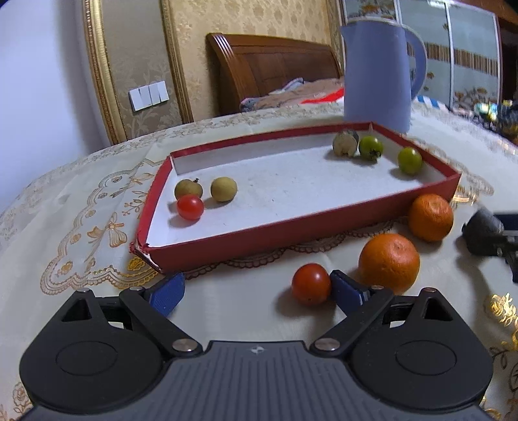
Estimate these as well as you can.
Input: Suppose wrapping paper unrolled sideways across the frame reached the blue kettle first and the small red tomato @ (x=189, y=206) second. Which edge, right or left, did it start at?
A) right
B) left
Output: A
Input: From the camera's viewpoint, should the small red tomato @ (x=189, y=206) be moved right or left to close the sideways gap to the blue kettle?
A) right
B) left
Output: A
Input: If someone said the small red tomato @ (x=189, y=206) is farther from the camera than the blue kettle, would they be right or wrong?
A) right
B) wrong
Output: B
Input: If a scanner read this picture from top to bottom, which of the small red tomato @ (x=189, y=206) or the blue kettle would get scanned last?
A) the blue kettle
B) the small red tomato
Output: B
